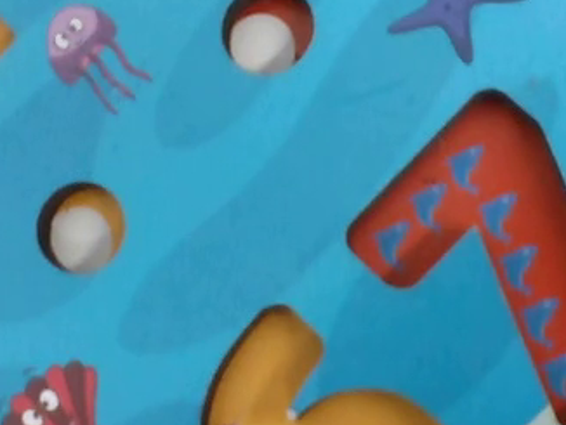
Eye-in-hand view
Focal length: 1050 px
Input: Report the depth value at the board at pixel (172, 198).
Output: around 0.139 meters
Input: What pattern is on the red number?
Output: It has small blue dolphin-like shapes printed along it.
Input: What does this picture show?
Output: It shows a close view of a sea-themed blue number puzzle board with colourful numbers, round holes and cartoon sea animals.
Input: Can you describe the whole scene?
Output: A blue board with an underwater theme fills the view, decorated with cartoon sea creatures such as a purple jellyfish and a starfish. A red number seven and part of a yellow-orange number are set into it. There are also two round holes with something whitish showing inside them.
